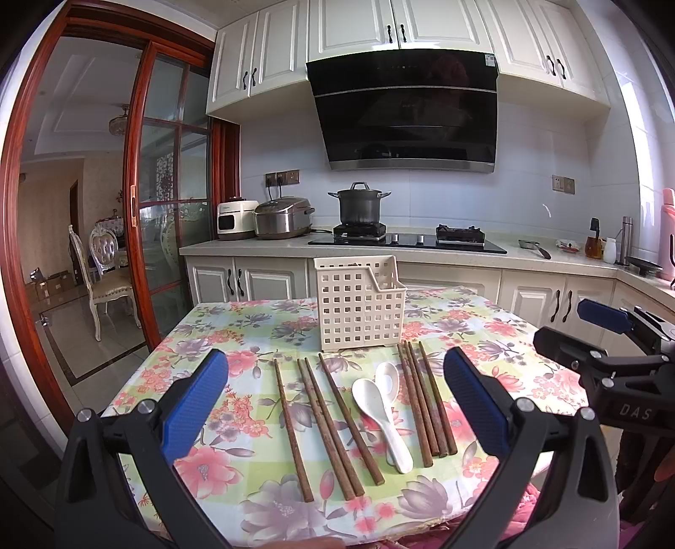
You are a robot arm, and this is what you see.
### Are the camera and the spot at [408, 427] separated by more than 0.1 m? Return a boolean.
true

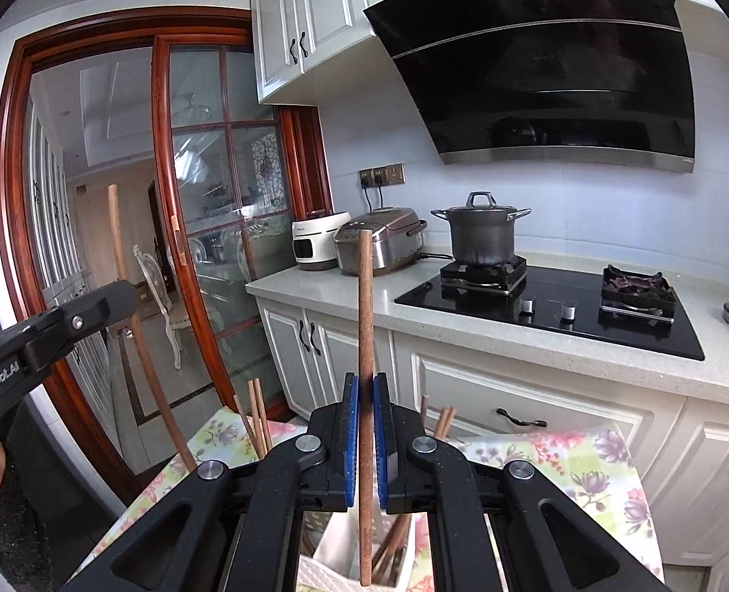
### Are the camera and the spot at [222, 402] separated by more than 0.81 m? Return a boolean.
true

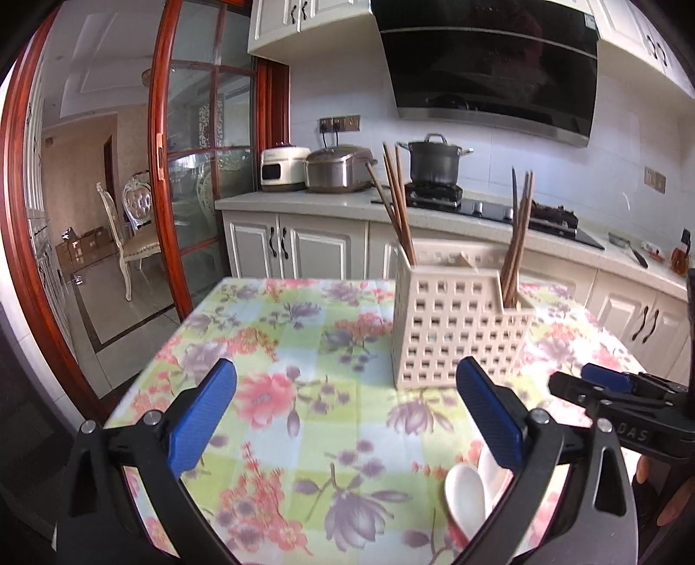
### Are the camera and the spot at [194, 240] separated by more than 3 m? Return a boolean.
false

